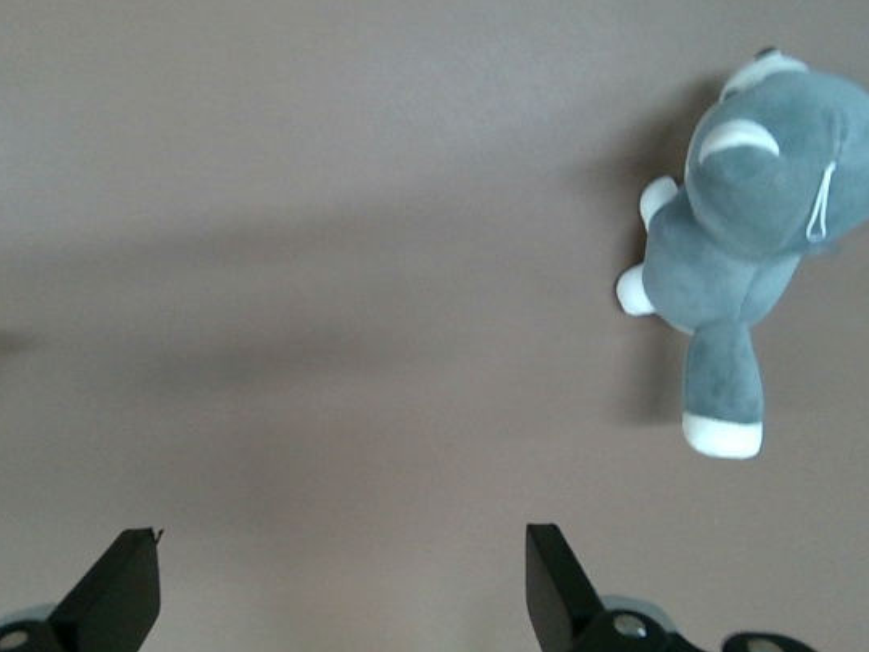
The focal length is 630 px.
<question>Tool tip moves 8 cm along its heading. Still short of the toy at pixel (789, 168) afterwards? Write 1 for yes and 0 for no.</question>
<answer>1</answer>
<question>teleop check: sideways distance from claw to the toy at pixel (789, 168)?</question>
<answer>24.5 cm to the right</answer>
